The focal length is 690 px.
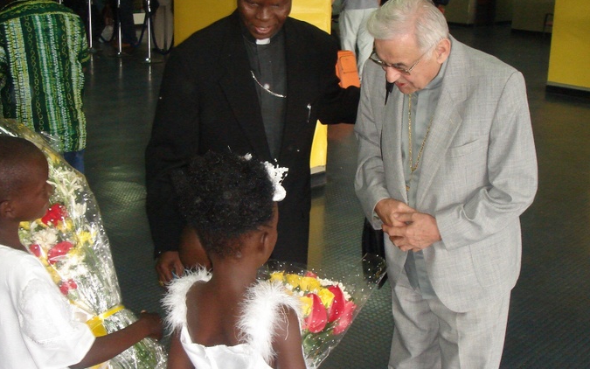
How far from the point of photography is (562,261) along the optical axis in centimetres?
415

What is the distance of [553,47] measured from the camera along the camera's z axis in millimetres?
9045

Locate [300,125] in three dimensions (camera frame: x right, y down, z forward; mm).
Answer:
(17, -189, 2220)

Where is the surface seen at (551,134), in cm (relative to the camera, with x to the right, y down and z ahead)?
(262, -51, 710)

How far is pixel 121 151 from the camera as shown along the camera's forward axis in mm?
6207

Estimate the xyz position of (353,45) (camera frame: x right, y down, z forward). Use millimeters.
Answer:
(754, -1795, 8921)

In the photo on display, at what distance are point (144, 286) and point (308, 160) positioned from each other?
70.8 inches

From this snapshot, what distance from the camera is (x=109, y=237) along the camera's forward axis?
14.4 ft

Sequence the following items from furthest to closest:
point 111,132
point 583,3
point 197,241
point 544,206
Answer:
point 583,3
point 111,132
point 544,206
point 197,241

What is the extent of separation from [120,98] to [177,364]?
23.1ft

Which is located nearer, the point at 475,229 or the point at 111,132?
the point at 475,229

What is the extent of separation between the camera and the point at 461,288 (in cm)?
201

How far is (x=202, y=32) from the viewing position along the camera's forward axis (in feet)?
7.13

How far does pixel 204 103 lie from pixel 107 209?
2.95m

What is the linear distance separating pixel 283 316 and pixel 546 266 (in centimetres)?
305

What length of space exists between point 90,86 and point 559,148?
18.7 ft

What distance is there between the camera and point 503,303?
2087 mm

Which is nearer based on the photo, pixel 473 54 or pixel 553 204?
pixel 473 54

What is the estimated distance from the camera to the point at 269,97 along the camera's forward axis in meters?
2.21

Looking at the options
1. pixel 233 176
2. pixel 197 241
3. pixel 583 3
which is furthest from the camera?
pixel 583 3

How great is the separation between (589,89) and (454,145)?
7.83 metres

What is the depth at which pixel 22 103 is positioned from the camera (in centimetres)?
353

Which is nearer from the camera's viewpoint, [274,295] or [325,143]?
[274,295]
